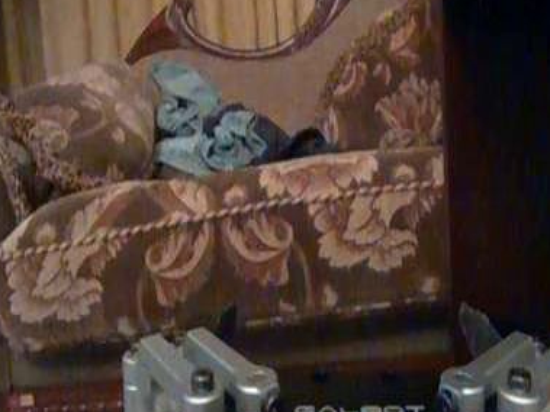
* **nearer item, the spot at pixel (3, 208) vs the spot at pixel (174, 29):** the spot at pixel (3, 208)
* **the spot at pixel (430, 264) distance from the spot at pixel (318, 113):** 28.8 inches
* **the spot at pixel (318, 113) z-depth:** 59.0 inches
* **estimated 3D distance, the spot at pixel (462, 264) to the spot at pixel (456, 199):** 2.3 inches
* **lens-to-spot at pixel (430, 264) distance:** 33.4 inches
* **3D dist the spot at pixel (99, 242) to the spot at pixel (174, 29):** 41.7 inches
* **which nearer the spot at pixel (99, 242) or the spot at pixel (456, 199):** the spot at pixel (456, 199)
* **range to the spot at pixel (462, 264):** 21.8 inches
